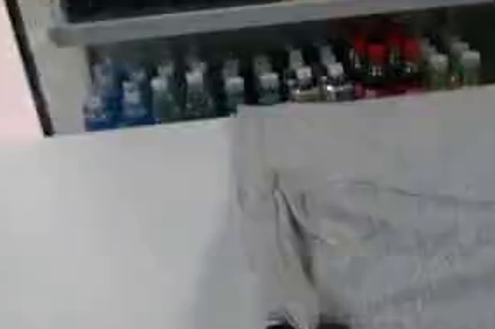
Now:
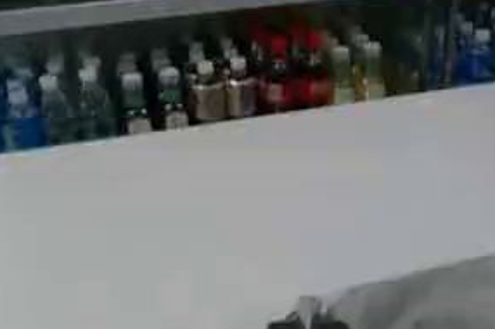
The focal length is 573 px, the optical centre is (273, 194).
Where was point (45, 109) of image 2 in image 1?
[155, 109]
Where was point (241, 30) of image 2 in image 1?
[341, 38]
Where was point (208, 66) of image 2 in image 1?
[306, 72]
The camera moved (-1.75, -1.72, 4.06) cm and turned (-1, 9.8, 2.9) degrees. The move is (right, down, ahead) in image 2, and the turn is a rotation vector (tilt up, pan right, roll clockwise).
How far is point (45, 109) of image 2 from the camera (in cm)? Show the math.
Same point in image 1: (155, 109)
Lens distortion: small
Corrected for the turn = (155, 109) rotated by (1, -9.8, -2.9) degrees = (43, 103)
Shift in y = 103 - 109 = -6 px, too small to triangulate
Depth by eye: about 105.7 cm
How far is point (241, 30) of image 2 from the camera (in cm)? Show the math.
Same point in image 1: (341, 38)
Lens distortion: small
Corrected for the turn = (341, 38) rotated by (1, -9.8, -2.9) degrees = (235, 27)
Shift in x = 235 - 241 = -6 px, too small to triangulate
Depth by eye: about 114.5 cm
